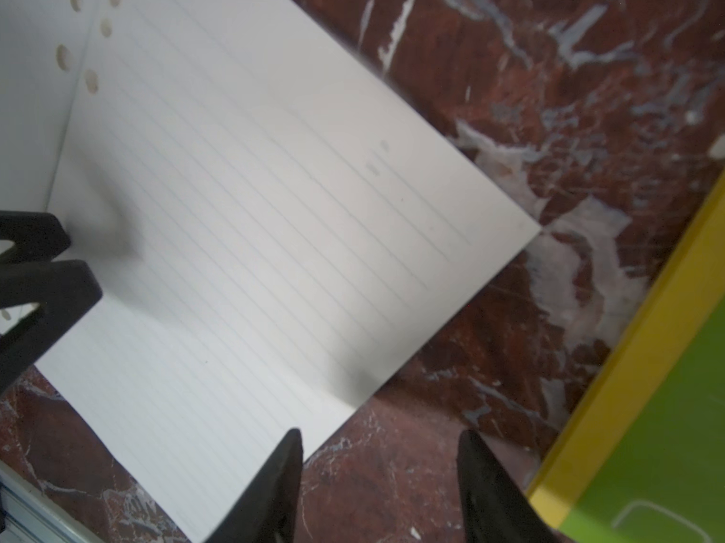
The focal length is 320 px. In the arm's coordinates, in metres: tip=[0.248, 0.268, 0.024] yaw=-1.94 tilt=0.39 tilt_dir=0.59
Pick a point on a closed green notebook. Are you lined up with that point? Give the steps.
Closed green notebook: at (723, 392)
Spot straight below the gripper: (396, 405)
Offset right in the picture ≈ 0.078 m
Offset up in the picture ≈ 0.027 m
Picture right, in the arm's axes = (cos(yaw), sin(yaw)) = (cos(-1.94), sin(-1.94)) = (-0.361, -0.933)
Picture up, in the arm's axes = (-sin(yaw), cos(yaw)) = (0.933, -0.361)
Move = offset right × picture right + offset up × picture up = 0.078 × (-0.361, -0.933) + 0.027 × (0.933, -0.361) = (-0.003, -0.083) m
Target = tip + move = (0.248, 0.268) + (-0.003, -0.083) = (0.245, 0.185) m
Length of the move = √((-0.003)² + (-0.083)²) = 0.083 m
Lined up (within 0.02 m)? 0.083 ≥ 0.02, so no
